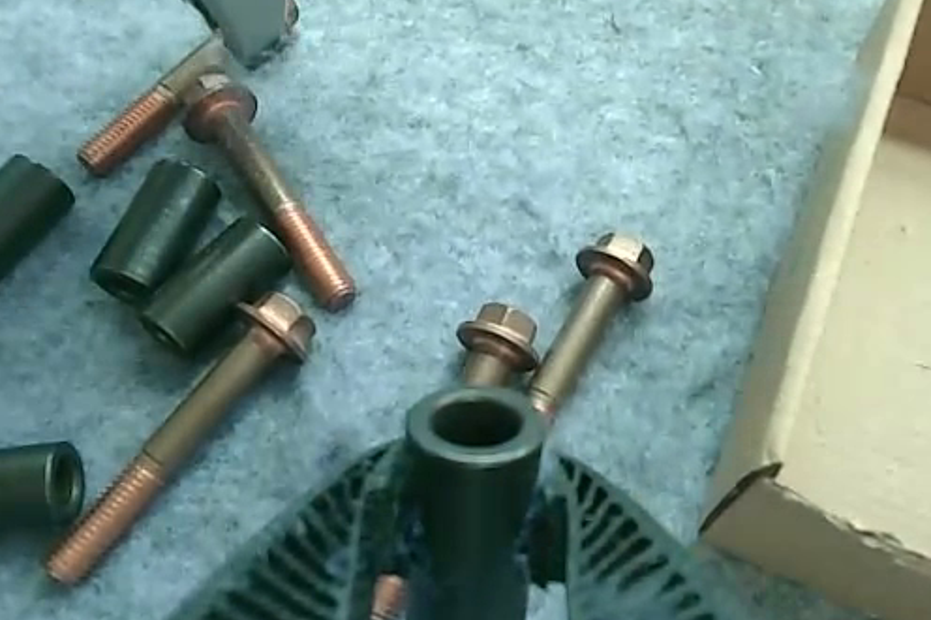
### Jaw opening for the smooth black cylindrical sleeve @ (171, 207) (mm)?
18 mm

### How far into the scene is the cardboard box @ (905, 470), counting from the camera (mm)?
196 mm

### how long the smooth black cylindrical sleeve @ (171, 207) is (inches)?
1.5 in

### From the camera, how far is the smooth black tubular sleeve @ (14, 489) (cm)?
17.3 cm

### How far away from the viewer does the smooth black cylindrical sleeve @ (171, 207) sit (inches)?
8.2 in

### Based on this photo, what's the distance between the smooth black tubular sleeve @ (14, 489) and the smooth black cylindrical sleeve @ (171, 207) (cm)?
7.3 cm

